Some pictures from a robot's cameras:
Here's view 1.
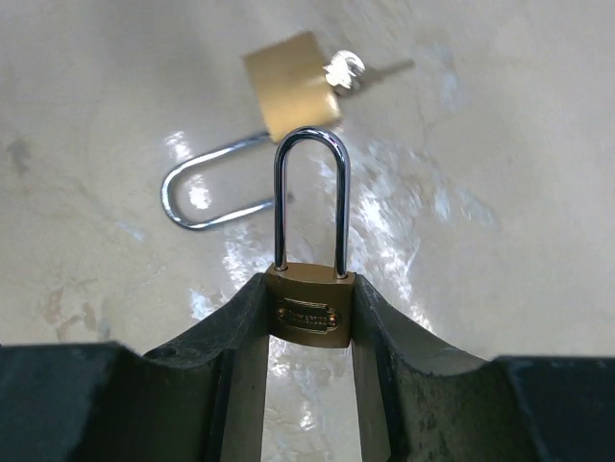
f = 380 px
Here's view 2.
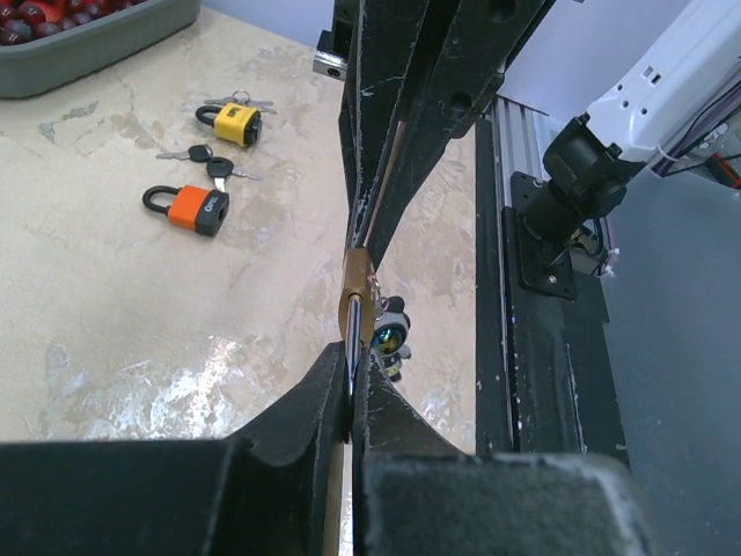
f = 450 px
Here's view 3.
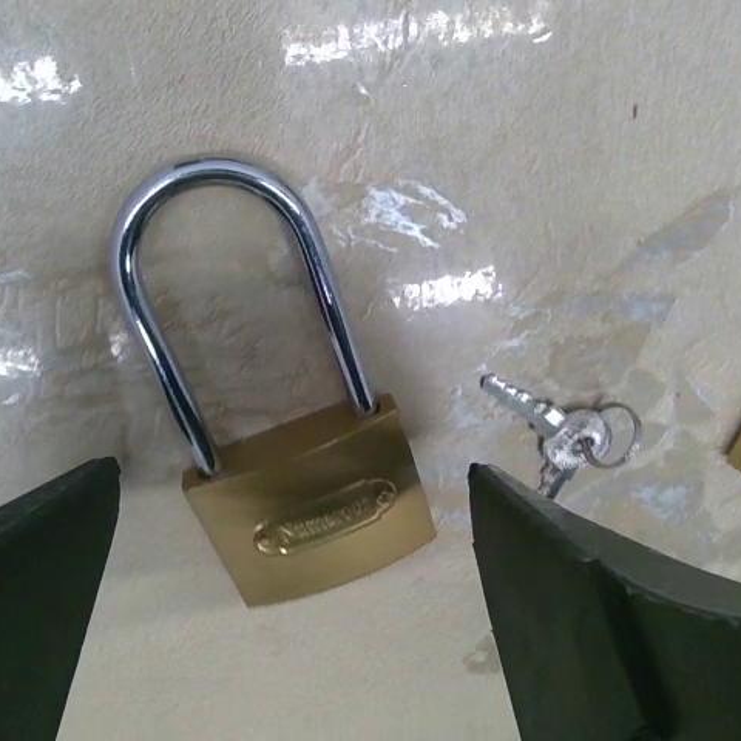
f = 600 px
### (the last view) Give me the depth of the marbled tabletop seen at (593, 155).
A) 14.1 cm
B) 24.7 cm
A

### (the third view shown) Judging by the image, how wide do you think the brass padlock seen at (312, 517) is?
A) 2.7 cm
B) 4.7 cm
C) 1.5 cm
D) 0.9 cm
B

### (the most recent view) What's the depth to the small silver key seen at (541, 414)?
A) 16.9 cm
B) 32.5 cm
A

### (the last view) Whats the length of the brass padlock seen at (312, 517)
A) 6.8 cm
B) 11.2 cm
B

